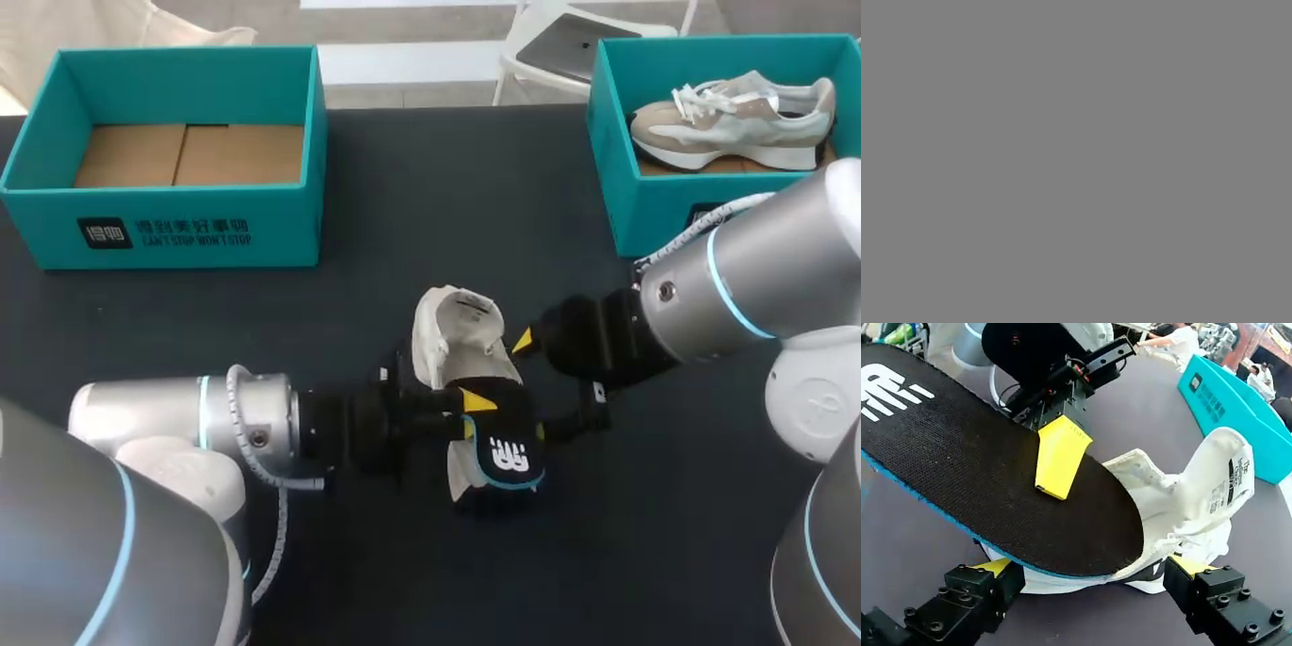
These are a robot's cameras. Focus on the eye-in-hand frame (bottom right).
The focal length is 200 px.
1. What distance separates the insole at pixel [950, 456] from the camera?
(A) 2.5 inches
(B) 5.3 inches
(A) 2.5 inches
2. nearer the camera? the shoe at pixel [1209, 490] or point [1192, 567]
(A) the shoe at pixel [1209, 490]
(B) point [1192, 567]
(B) point [1192, 567]
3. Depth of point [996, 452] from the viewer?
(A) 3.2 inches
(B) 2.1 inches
(A) 3.2 inches
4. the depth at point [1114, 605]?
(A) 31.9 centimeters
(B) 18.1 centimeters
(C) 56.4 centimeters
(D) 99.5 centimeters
(B) 18.1 centimeters
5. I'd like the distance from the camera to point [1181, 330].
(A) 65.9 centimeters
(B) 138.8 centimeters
(B) 138.8 centimeters
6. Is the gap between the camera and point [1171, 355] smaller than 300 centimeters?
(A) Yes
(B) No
(A) Yes
